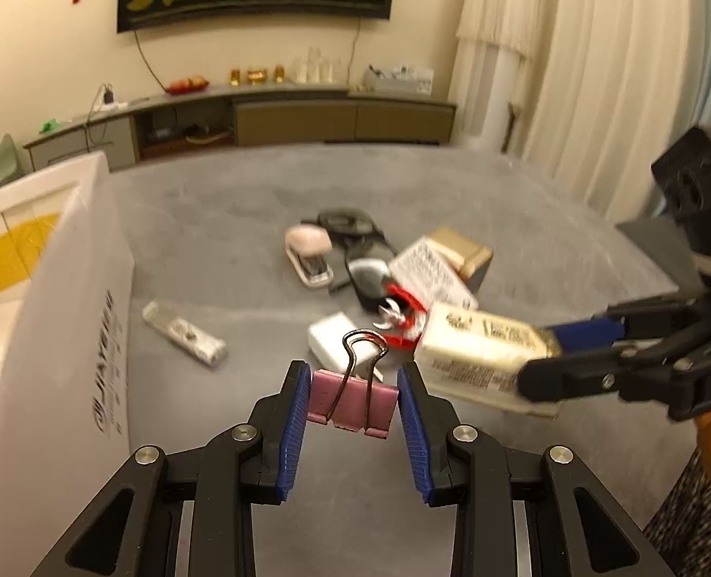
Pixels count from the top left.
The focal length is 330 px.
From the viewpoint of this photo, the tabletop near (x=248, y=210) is 14.5 inches away.
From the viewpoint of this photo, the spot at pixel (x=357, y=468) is 6.6 inches away.
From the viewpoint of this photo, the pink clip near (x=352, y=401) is 4.5 inches away.
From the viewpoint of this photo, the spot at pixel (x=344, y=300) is 10.6 inches away.
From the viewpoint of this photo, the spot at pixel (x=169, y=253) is 11.6 inches away.
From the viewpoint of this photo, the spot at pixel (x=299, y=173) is 18.1 inches away.
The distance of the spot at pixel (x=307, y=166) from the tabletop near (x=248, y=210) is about 6.4 inches.
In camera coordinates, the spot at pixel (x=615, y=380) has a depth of 3.6 inches.
